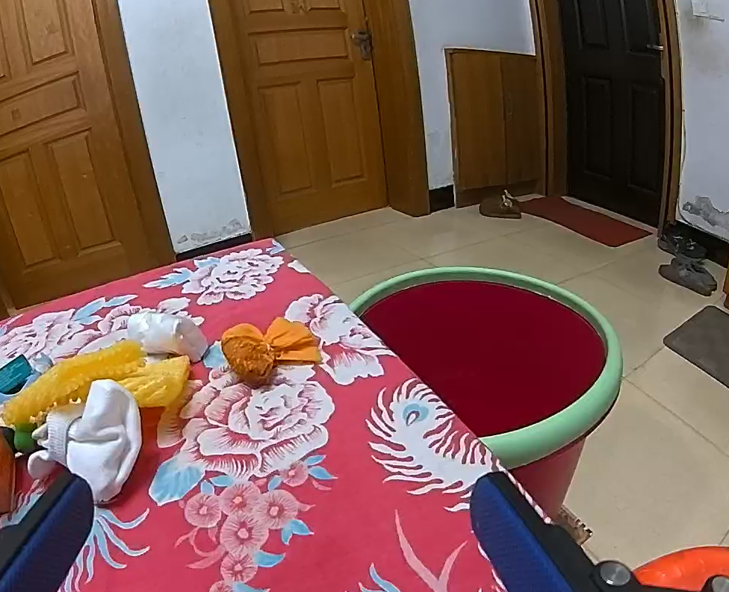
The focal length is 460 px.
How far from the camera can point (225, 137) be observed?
1.786m

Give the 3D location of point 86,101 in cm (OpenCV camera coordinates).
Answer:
(-114.6, -88.8, 159.4)

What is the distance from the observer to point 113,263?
1910 mm

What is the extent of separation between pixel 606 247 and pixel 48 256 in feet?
8.579

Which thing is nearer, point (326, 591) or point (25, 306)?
point (326, 591)

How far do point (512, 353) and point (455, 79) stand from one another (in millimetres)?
2151

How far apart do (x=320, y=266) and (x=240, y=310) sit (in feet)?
4.961

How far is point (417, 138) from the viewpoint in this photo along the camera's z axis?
7.422 feet

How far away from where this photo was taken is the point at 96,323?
0.398m

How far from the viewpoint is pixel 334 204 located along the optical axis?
2.421m

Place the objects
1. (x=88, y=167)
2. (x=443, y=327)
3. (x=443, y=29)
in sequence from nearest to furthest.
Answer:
(x=443, y=327), (x=88, y=167), (x=443, y=29)

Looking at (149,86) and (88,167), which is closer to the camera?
(149,86)

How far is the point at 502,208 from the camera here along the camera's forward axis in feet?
7.636

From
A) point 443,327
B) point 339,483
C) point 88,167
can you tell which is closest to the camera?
point 339,483

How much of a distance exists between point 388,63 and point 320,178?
0.725 m

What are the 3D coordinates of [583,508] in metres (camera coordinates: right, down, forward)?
(0.449, 0.392, 0.757)

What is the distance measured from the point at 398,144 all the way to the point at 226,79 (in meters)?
0.987

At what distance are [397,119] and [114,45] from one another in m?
1.415

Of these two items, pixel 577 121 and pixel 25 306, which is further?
pixel 577 121

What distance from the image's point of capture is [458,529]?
0.610 ft

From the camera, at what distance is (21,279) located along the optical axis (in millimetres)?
1765

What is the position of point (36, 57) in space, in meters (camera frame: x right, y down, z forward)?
(-1.341, -1.114, 1.424)

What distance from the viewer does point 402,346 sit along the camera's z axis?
463 mm
